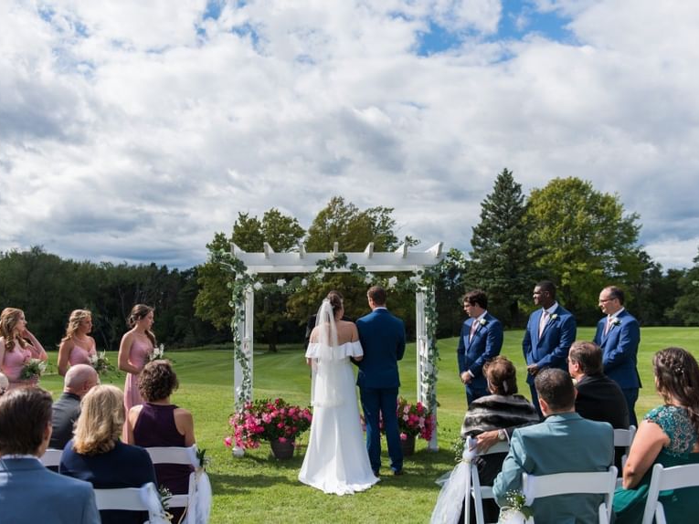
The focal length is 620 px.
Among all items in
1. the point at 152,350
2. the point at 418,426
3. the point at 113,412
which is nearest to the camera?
the point at 113,412

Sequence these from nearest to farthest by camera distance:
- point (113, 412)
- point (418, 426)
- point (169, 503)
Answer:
1. point (113, 412)
2. point (169, 503)
3. point (418, 426)

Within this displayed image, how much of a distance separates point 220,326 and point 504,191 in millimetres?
21099

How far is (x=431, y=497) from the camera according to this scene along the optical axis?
20.3 ft

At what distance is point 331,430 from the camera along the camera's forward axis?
270 inches

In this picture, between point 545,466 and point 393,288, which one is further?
point 393,288

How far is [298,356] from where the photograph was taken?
1118 inches

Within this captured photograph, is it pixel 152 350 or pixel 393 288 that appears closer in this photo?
pixel 152 350

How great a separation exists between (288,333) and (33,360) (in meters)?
36.0

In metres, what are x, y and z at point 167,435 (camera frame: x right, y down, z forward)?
(-1.15, 1.10, 3.89)

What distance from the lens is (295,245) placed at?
3403cm

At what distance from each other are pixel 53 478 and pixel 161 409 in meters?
1.73

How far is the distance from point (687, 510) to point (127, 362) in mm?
5405

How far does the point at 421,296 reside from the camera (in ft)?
29.4

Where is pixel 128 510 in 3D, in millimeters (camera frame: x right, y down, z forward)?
(-1111, 1251, 3092)

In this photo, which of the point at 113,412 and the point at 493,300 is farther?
the point at 493,300

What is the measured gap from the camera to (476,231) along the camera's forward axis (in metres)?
43.1

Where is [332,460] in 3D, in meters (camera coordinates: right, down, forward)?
(-0.19, 2.16, 6.75)

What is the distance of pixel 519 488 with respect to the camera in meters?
3.32

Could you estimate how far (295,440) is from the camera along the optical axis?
8.52 m

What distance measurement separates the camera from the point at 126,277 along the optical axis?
53.8 m

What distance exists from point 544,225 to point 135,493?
43085 millimetres

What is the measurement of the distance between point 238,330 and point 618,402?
5338 mm
